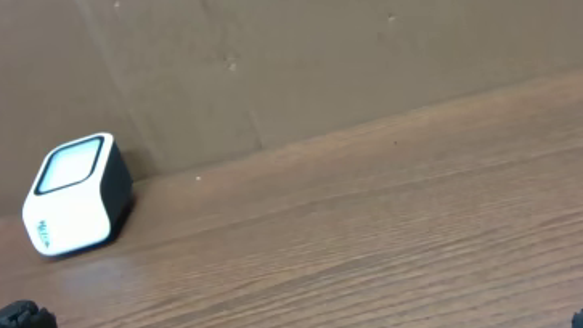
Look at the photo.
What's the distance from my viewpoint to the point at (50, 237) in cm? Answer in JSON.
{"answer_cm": 56.9}
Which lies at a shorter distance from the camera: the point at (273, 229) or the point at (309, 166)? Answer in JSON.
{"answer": "point at (273, 229)"}
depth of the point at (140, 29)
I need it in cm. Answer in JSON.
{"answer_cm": 61.5}
